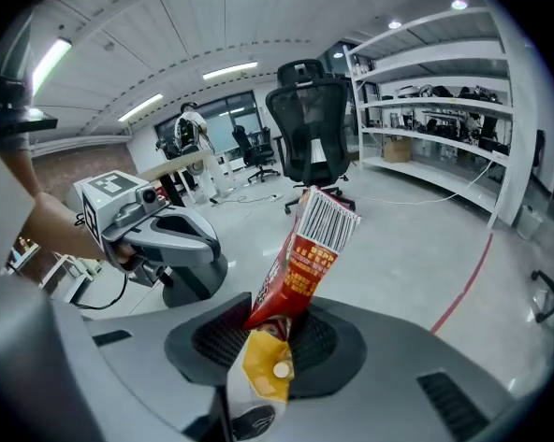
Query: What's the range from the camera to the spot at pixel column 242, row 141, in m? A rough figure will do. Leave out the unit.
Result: 2.51
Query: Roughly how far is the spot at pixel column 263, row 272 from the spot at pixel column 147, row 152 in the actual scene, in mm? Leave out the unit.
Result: 5757
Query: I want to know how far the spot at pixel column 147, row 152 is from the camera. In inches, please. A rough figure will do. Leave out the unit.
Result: 138
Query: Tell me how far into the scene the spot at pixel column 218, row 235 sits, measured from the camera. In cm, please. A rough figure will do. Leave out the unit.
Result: 142
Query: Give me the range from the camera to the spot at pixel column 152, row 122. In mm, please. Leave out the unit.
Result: 3186
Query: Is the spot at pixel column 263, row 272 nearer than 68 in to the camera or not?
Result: Yes.
